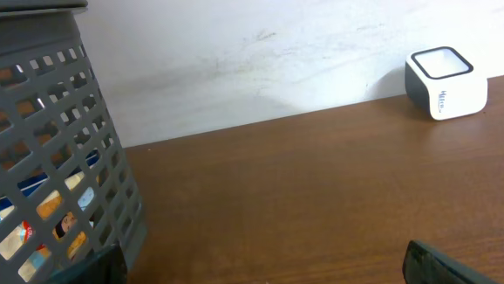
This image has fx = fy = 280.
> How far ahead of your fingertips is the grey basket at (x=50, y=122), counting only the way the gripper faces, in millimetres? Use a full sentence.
Looking down the gripper's axis, the fingertips are behind the grey basket at (x=50, y=122) by 150 mm.
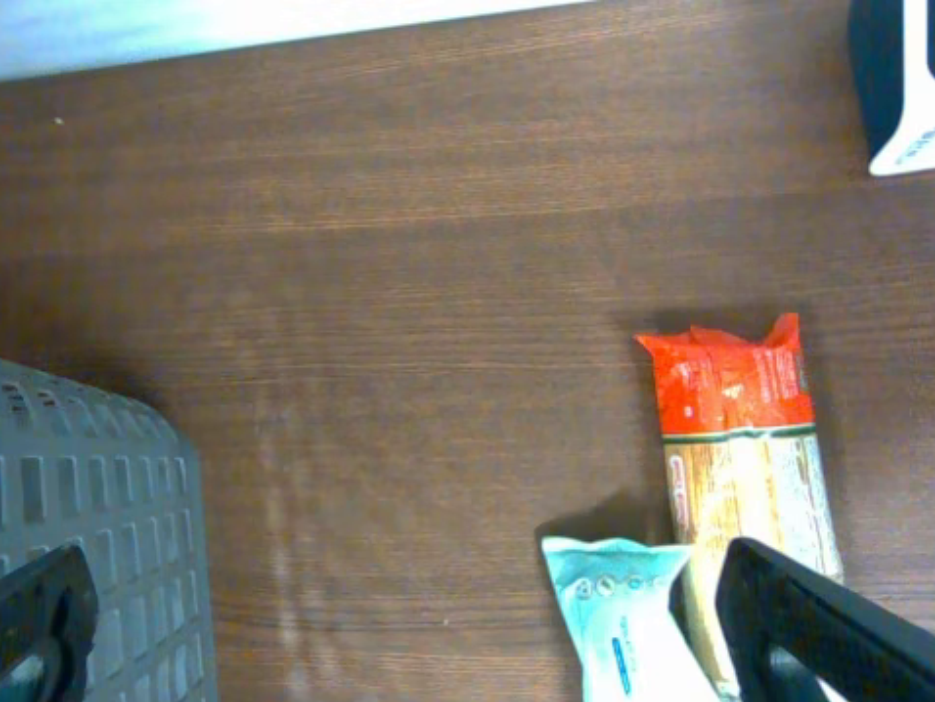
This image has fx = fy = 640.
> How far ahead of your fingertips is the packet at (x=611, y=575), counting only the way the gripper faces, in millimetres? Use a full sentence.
Looking down the gripper's axis, the fingertips are behind the packet at (x=611, y=575) by 202 mm.
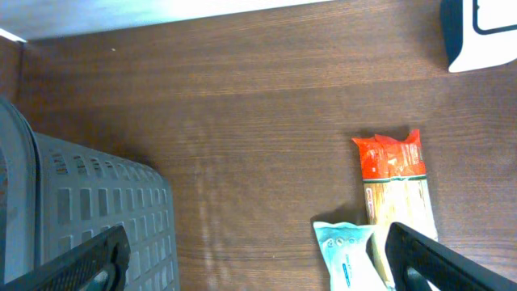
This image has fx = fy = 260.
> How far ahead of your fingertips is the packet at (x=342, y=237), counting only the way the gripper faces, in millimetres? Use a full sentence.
Looking down the gripper's axis, the fingertips are behind the packet at (x=342, y=237) by 203 mm.
